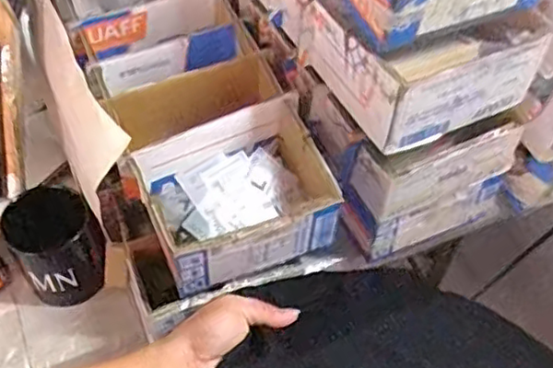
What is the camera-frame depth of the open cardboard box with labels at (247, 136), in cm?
58.9
